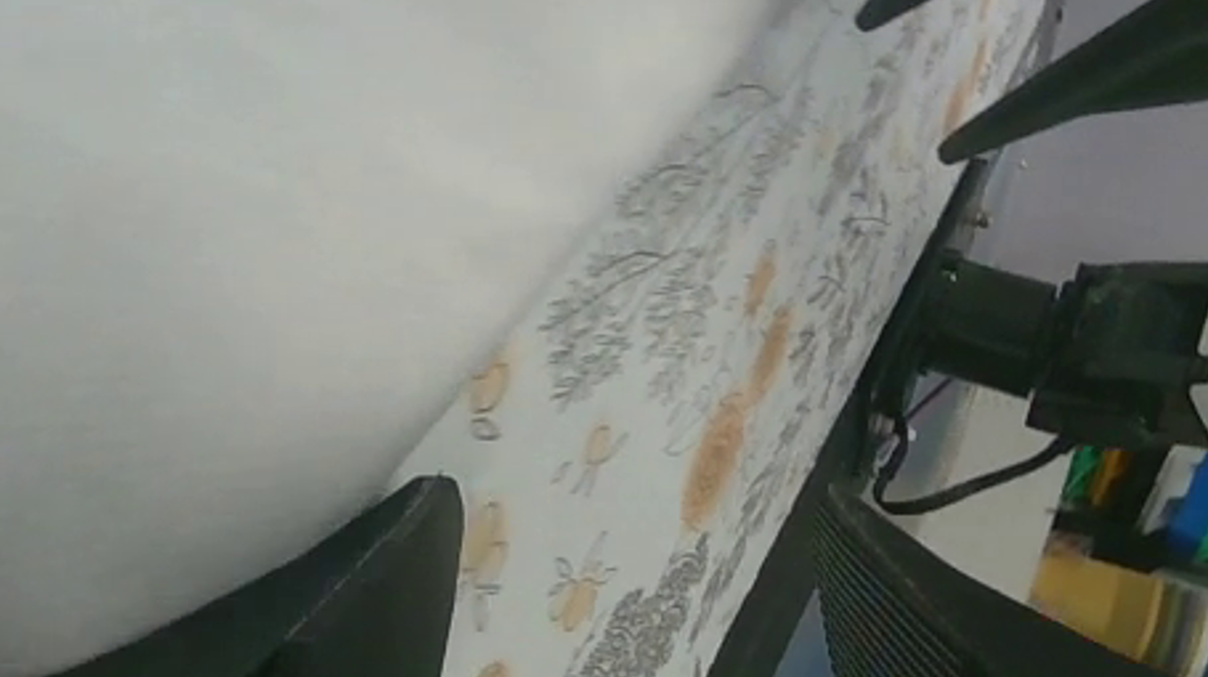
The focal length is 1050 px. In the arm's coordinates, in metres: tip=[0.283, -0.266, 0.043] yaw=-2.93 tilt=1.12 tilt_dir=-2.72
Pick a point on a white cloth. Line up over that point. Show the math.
White cloth: pixel (242, 54)
Going straight down, the gripper lands at: (439, 432)
Error right in the image ≈ -0.020 m
Error up in the image ≈ 0.068 m
Image right, in the arm's axes = (cos(yaw), sin(yaw)) = (cos(-2.93), sin(-2.93)) = (-0.978, -0.210)
Image up, in the arm's axes = (-sin(yaw), cos(yaw)) = (0.210, -0.978)
Move = error right × image right + error up × image up = -0.020 × (-0.978, -0.210) + 0.068 × (0.210, -0.978) = (0.034, -0.062) m
New position = tip + move = (0.283, -0.266) + (0.034, -0.062) = (0.317, -0.328) m
Length of the move = √(0.034² + (-0.062)²) = 0.071 m
Lined up to begin with (within 0.02 m)? 0.071 ≥ 0.02, so no
